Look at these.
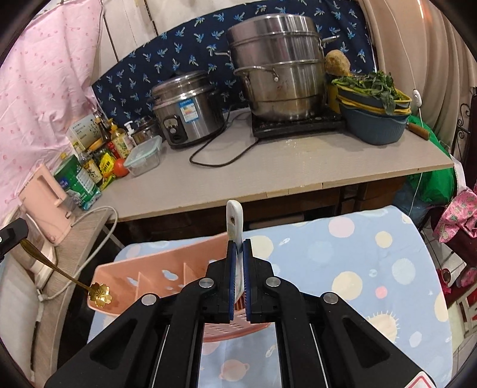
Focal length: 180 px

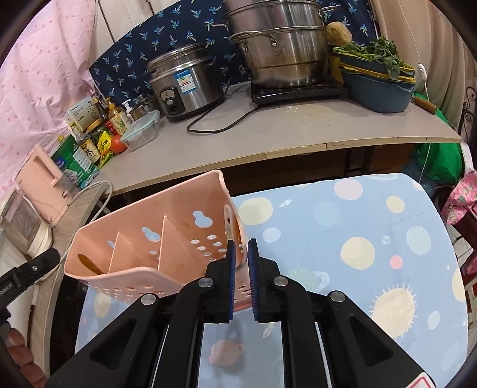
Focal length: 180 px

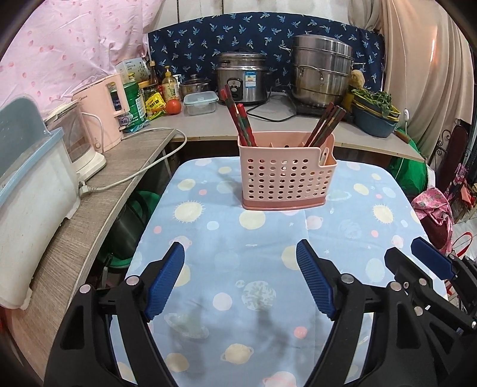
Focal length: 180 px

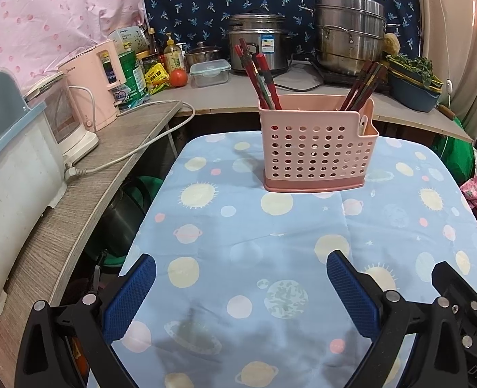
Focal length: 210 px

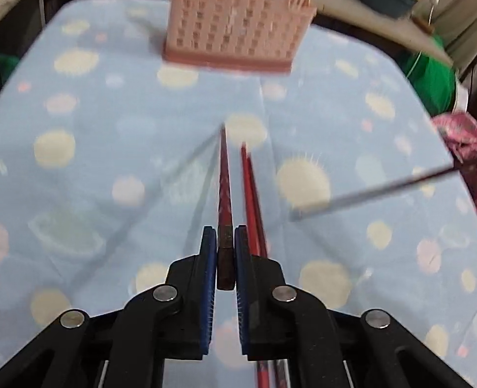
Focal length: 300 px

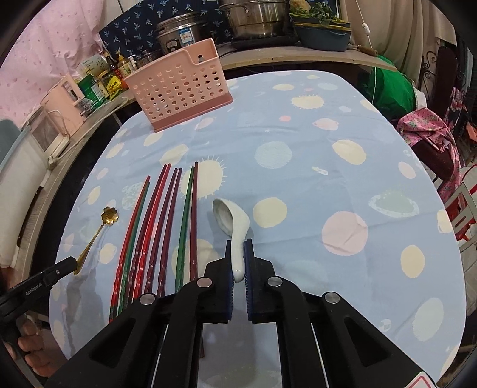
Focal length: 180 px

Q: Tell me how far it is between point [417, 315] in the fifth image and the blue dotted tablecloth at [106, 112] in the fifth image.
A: approx 406 millimeters
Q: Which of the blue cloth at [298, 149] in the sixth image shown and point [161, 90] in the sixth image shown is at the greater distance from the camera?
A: I think point [161, 90] in the sixth image shown.
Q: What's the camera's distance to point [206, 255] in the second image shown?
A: 187 millimeters.
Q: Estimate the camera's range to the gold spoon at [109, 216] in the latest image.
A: Its depth is about 238 millimeters.
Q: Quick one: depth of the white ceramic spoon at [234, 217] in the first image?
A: That's 107 millimeters.
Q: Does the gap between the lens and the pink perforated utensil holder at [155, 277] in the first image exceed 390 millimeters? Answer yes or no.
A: No
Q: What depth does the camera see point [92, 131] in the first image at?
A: I'd say 720 millimeters.
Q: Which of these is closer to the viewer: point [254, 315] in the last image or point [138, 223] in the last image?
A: Point [254, 315] in the last image is closer to the camera.
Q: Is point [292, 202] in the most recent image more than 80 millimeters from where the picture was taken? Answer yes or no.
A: Yes
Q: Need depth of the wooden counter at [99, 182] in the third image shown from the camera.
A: 369 millimeters from the camera.
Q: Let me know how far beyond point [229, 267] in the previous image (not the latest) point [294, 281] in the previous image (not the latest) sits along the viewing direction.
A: 153 millimeters more distance.
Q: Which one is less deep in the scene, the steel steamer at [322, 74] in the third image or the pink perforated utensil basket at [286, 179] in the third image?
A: Going with the pink perforated utensil basket.
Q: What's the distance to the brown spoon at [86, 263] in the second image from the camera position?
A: Around 153 millimeters.
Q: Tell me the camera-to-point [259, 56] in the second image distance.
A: It's about 376 millimeters away.
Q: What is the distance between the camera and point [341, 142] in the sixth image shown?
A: I'd estimate 216 millimeters.
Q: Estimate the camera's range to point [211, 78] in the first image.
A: 712 millimeters, roughly.
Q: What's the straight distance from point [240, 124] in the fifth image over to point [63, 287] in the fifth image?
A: Best guess: 250 millimeters.
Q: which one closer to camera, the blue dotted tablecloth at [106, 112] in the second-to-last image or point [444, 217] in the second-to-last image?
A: Pretty sure it's the blue dotted tablecloth at [106, 112] in the second-to-last image.
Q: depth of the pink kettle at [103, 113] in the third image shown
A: About 434 millimeters.
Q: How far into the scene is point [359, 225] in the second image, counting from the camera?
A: The depth is 212 millimeters.
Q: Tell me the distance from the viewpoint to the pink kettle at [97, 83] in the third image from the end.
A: It's roughly 432 millimeters from the lens.
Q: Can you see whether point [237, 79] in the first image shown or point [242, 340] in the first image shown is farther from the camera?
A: The farther one is point [237, 79] in the first image shown.
